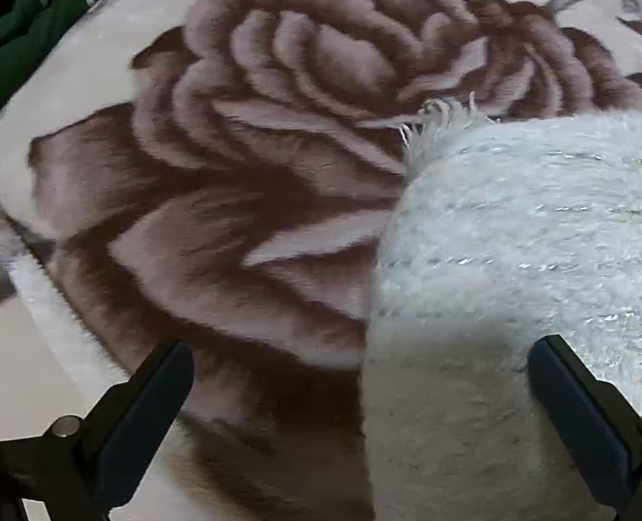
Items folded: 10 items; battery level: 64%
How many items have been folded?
10 items

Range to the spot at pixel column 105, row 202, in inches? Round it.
10

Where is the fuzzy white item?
The fuzzy white item is on the flower-patterned blanket.

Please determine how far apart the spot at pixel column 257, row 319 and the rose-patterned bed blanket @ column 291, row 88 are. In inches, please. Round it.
6

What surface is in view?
A plush floral blanket

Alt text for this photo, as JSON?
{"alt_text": "Black gripper jaws near a fuzzy white item on a blanket with a large brown and mauve flower"}

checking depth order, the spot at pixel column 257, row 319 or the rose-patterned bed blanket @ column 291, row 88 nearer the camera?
spot at pixel column 257, row 319

